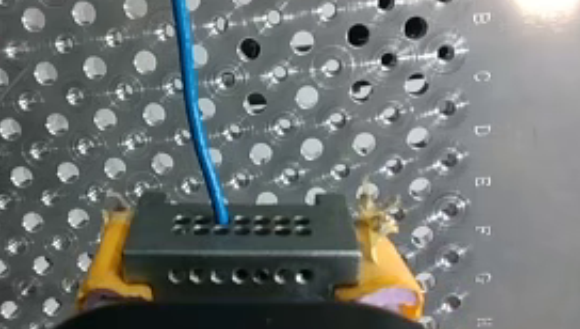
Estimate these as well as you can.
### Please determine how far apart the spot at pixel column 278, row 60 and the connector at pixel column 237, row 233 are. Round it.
Approx. 13 cm.

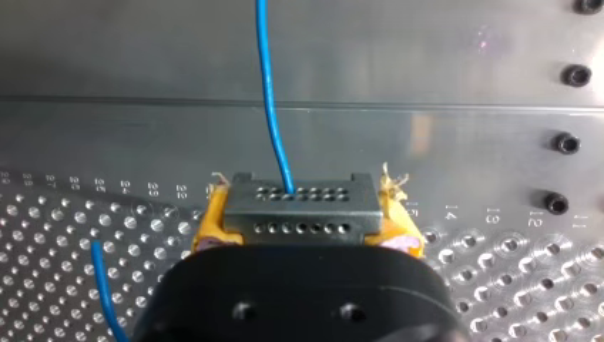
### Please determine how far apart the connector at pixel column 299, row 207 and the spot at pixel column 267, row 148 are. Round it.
Approx. 13 cm.

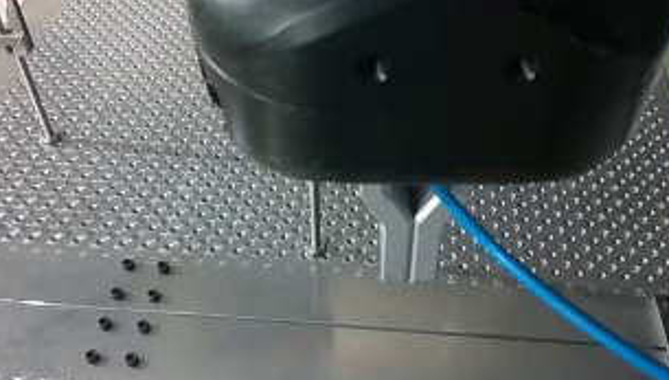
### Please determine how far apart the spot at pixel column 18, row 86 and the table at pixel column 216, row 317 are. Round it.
Approx. 39 cm.

